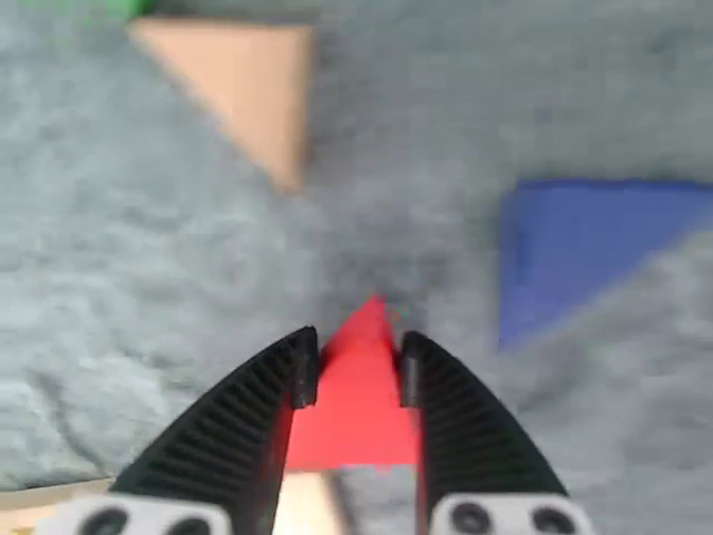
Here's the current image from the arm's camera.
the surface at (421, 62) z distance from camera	109 mm
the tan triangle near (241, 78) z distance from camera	104 mm
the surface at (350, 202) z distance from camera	124 mm
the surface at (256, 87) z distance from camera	105 mm
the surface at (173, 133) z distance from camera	118 mm
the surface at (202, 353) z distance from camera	147 mm
